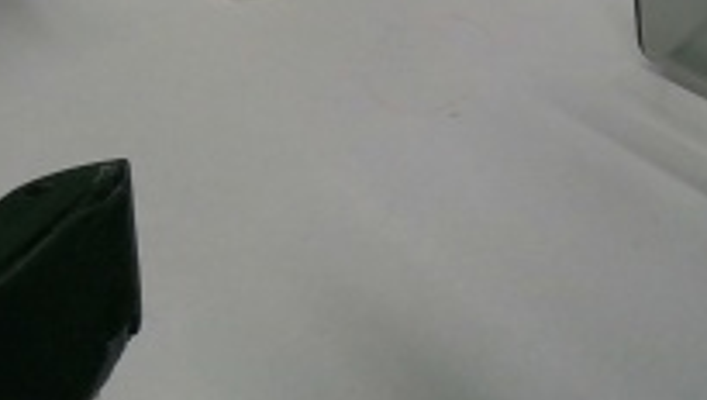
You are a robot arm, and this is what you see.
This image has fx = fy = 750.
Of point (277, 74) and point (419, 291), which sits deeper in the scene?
point (277, 74)
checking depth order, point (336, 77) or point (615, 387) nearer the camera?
point (615, 387)
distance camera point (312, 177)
around 206 mm
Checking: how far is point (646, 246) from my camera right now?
around 161 mm
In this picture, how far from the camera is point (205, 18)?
around 265 mm
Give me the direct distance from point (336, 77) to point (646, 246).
around 105 mm
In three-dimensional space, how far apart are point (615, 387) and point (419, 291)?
around 49 mm
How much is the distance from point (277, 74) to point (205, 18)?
around 48 mm
